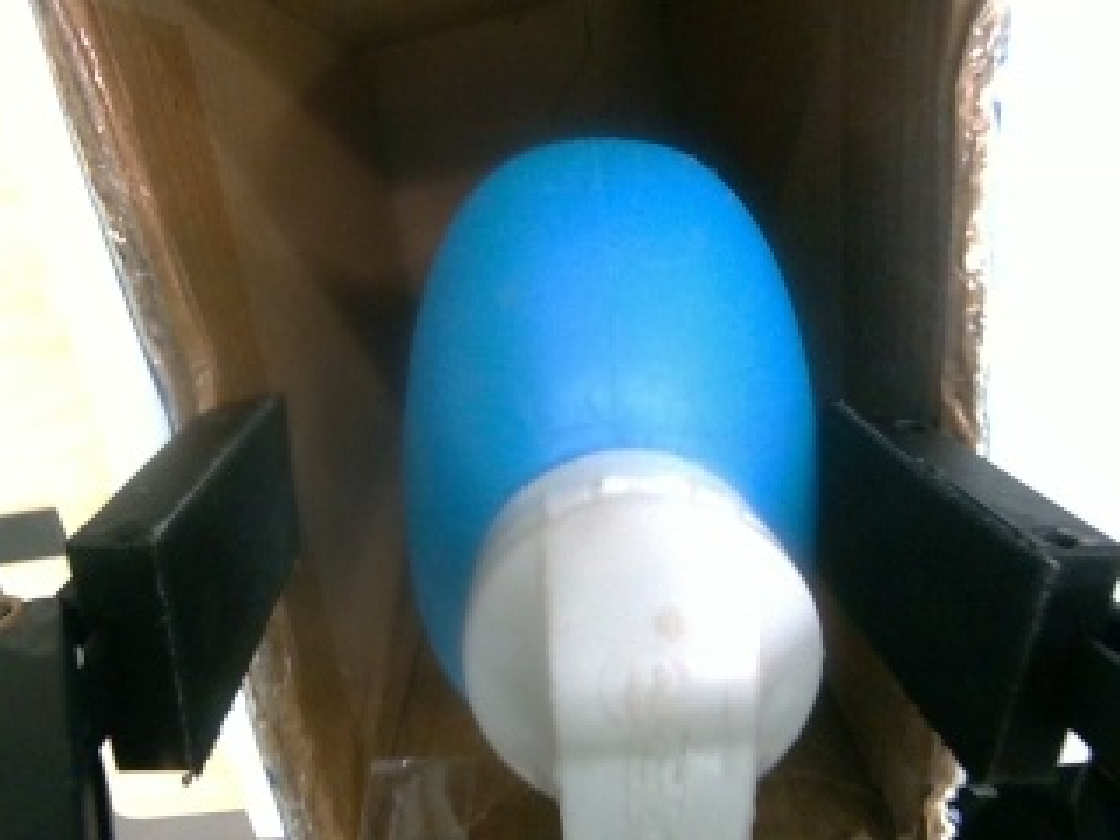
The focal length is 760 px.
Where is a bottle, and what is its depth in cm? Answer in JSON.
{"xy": [614, 414], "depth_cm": 7.2}
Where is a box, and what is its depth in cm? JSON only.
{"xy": [292, 124], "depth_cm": 15.2}
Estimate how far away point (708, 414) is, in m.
0.075
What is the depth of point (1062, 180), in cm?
22.8
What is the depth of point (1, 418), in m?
0.304
